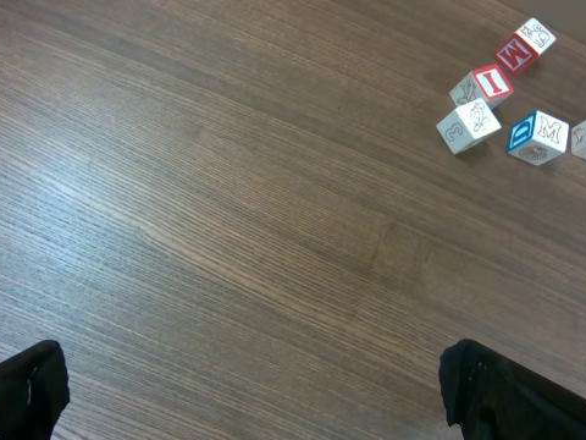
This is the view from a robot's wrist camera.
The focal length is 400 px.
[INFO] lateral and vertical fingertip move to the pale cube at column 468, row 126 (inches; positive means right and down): [+6, +0]
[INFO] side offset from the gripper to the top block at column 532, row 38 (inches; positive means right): +10
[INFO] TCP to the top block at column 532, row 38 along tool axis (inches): 12
